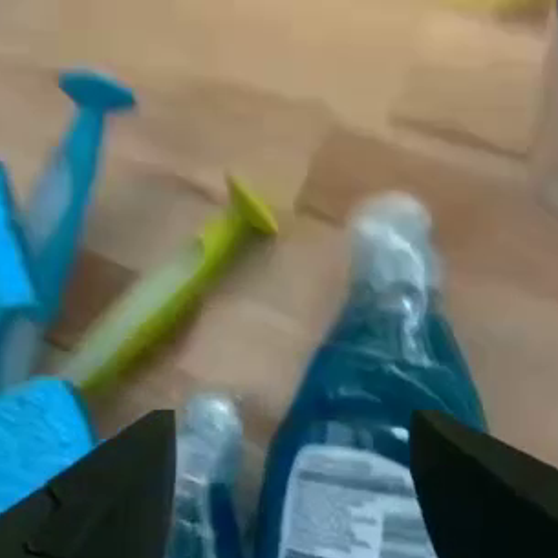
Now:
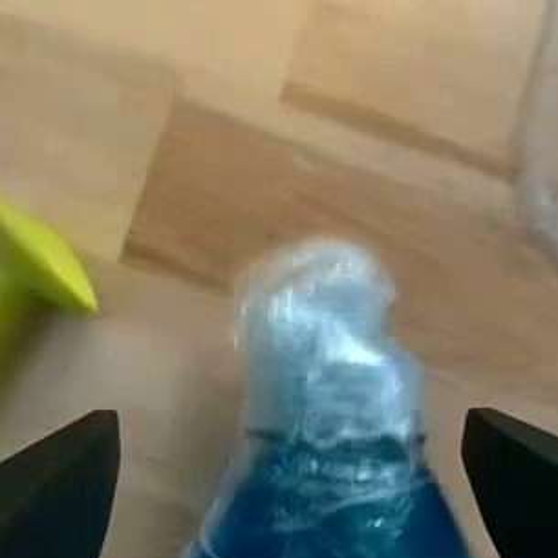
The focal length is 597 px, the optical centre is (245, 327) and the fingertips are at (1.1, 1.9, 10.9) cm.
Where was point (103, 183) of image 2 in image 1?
[287, 171]
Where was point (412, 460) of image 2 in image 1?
[426, 301]
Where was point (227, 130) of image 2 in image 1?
[356, 141]
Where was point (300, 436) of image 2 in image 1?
[369, 283]
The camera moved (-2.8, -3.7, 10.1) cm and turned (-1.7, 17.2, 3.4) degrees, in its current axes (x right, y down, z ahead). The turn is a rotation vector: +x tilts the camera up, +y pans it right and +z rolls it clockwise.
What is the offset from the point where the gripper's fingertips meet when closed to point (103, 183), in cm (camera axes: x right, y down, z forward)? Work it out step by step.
Same point in image 1: (287, 171)
Lens distortion: small
Corrected for the turn = (287, 171) rotated by (1.7, -17.2, -3.4) degrees = (95, 150)
Disparity in y = 150 - 183 = -33 px
Pixels from centre = 150 - 327 = -177 px
Depth = (focal length * move down - pixels from centre * move ahead) / disparity = (597 * (-3.7) - (-177) * 10.1) / (-33) = (-2208.9 - (-1787.7)) / (-33) = -421.2 / (-33) = 12.8 cm
Right of the camera = (x - centre x) * depth / focal length = (103 - 245) * 12.8 / 597 = -3.0 cm
Down from the camera = (y - centre y) * depth / focal length = (183 - 327) * 12.8 / 597 = -3.1 cm
From the fingertips = (right, down, depth) - fingertips = (-3.0, -3.1, 12.8) - (1.1, 1.9, 10.9) = (-4.1, -5.0, 1.9) cm
Would the fingertips close on that exact spot? no
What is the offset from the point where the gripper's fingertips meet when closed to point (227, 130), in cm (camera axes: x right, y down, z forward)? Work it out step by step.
Same point in image 1: (356, 141)
Lens distortion: small
Corrected for the turn = (356, 141) rotated by (1.7, -17.2, -3.4) degrees = (164, 122)
Disparity in x = 164 - 227 = -63 px
Pixels from centre = 164 - 245 = -81 px
Depth = (focal length * move right - pixels from centre * move ahead) / disparity = (597 * (-2.8) - (-81) * 10.1) / (-63) = (-1671.6 - (-818.1)) / (-63) = -853.5 / (-63) = 13.5 cm
Right of the camera = (x - centre x) * depth / focal length = (227 - 245) * 13.5 / 597 = -0.4 cm
Down from the camera = (y - centre y) * depth / focal length = (130 - 327) * 13.5 / 597 = -4.5 cm
From the fingertips = (right, down, depth) - fingertips = (-0.4, -4.5, 13.5) - (1.1, 1.9, 10.9) = (-1.5, -6.4, 2.6) cm
Would the fingertips close on that exact spot? no
